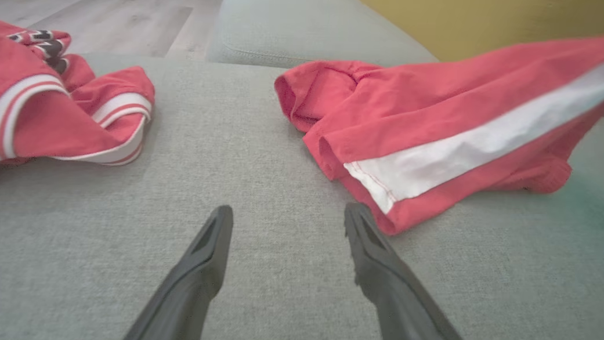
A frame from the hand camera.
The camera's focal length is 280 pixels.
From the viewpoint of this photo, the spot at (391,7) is 1060 millimetres away.
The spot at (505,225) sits 218 millimetres from the camera.
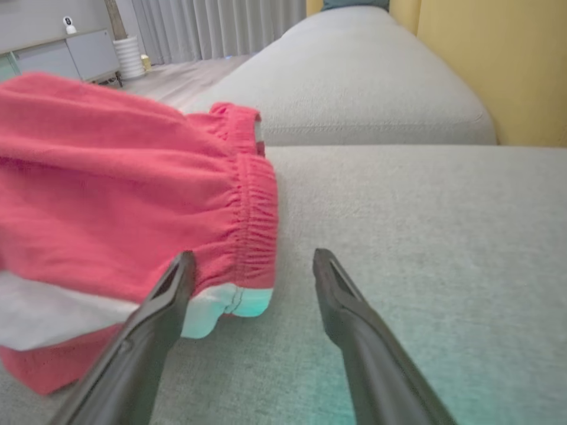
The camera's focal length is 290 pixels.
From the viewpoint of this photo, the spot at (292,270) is 153 millimetres away.
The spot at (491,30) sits 555 millimetres from the camera.
